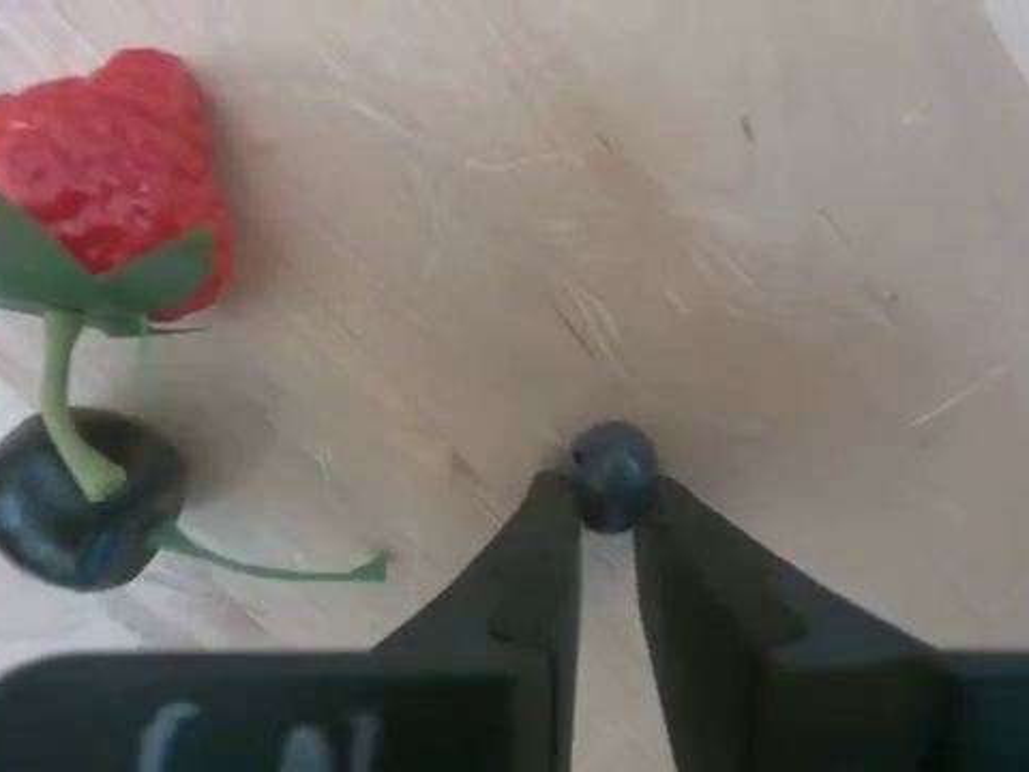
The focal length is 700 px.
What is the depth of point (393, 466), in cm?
10.9
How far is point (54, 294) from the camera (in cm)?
7.5
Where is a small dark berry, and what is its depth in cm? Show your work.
Pixel: (614, 470)
Edge pixels: (599, 426), (632, 523)
Size in the image = √((632 − 599)² + (523 − 426)²) = 102 px
Real size ≈ 1.5 cm
Depth = focal length × real size / size in the image = 700 × 1.5 / 102 = 10.3 cm
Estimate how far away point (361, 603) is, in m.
0.115
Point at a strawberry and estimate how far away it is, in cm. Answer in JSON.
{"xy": [73, 172], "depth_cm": 7.5}
